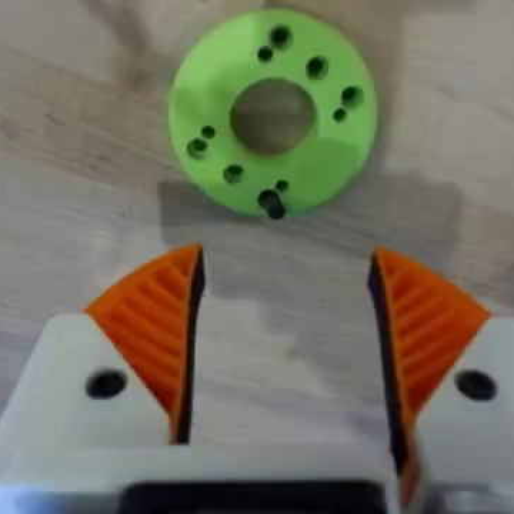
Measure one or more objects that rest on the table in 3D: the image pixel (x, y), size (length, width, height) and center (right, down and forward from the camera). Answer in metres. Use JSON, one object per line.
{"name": "green plastic disc", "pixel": [300, 49], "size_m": [0.087, 0.083, 0.020], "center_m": [0.008, -0.063, 0.231]}

